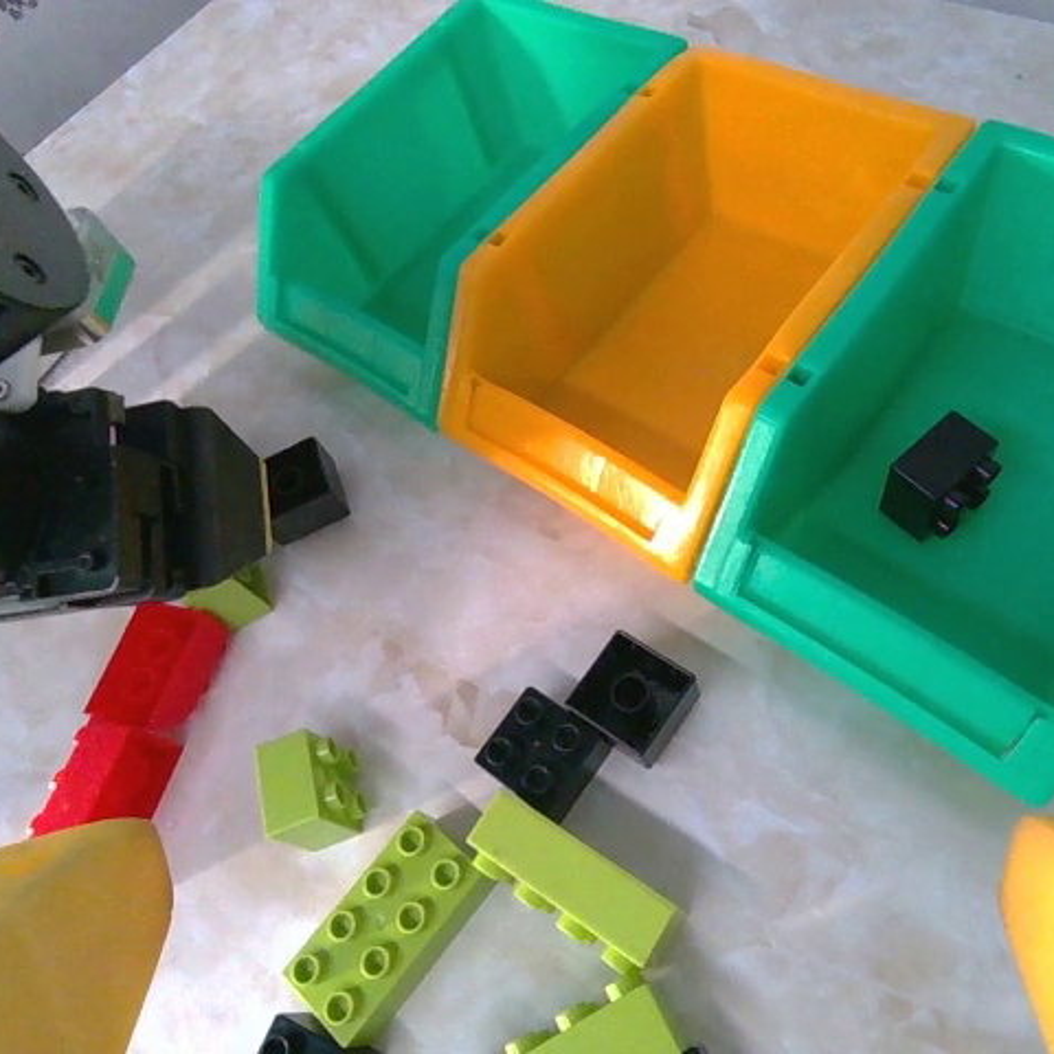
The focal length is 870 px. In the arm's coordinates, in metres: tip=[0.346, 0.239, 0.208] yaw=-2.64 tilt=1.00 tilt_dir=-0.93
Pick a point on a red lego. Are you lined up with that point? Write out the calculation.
Red lego: pixel (170, 653)
Going straight down, the gripper lands at: (725, 978)
Offset right in the image ≈ -0.196 m
Offset up in the image ≈ 0.112 m
Image right, in the arm's axes = (cos(yaw), sin(yaw)) = (cos(-2.64), sin(-2.64)) = (-0.877, -0.481)
Image up, in the arm's axes = (-sin(yaw), cos(yaw)) = (0.481, -0.877)
Move = offset right · image right + offset up · image up = -0.196 · (-0.877, -0.481) + 0.112 · (0.481, -0.877) = (0.226, -0.004) m
Goal = tip + move = (0.346, 0.239) + (0.226, -0.004) = (0.572, 0.235) m
Distance to move = √(0.226² + (-0.004)²) = 0.226 m
Lined up (within 0.02 m)? 0.226 ≥ 0.02, so no
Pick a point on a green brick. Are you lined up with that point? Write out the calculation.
Green brick: pixel (365, 960)
Going straight down, the gripper lands at: (725, 978)
Offset right in the image ≈ -0.105 m
Offset up in the image ≈ 0.005 m
Image right, in the arm's axes = (cos(yaw), sin(yaw)) = (cos(-2.64), sin(-2.64)) = (-0.877, -0.481)
Image up, in the arm's axes = (-sin(yaw), cos(yaw)) = (0.481, -0.877)
Move = offset right · image right + offset up · image up = -0.105 · (-0.877, -0.481) + 0.005 · (0.481, -0.877) = (0.094, 0.046) m
Goal = tip + move = (0.346, 0.239) + (0.094, 0.046) = (0.440, 0.285) m
Distance to move = √(0.094² + 0.046²) = 0.105 m
Lined up (within 0.02 m)? 0.105 ≥ 0.02, so no
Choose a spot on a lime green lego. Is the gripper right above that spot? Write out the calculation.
Lime green lego: pixel (561, 877)
Going straight down, the gripper lands at: (725, 978)
Offset right in the image ≈ -0.042 m
Offset up in the image ≈ 0.025 m
Image right, in the arm's axes = (cos(yaw), sin(yaw)) = (cos(-2.64), sin(-2.64)) = (-0.877, -0.481)
Image up, in the arm's axes = (-sin(yaw), cos(yaw)) = (0.481, -0.877)
Move = offset right · image right + offset up · image up = -0.042 · (-0.877, -0.481) + 0.025 · (0.481, -0.877) = (0.049, -0.002) m
Goal = tip + move = (0.346, 0.239) + (0.049, -0.002) = (0.395, 0.237) m
Distance to move = √(0.049² + (-0.002)²) = 0.049 m
Lined up (within 0.02 m)? 0.049 ≥ 0.02, so no
